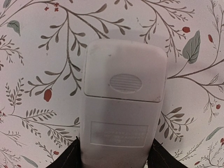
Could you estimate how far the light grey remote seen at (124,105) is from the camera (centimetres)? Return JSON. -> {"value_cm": 7.0}
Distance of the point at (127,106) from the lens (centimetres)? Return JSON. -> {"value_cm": 7.0}
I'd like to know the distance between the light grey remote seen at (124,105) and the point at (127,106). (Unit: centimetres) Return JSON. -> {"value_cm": 0.2}
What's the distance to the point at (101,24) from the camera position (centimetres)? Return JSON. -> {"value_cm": 8.1}
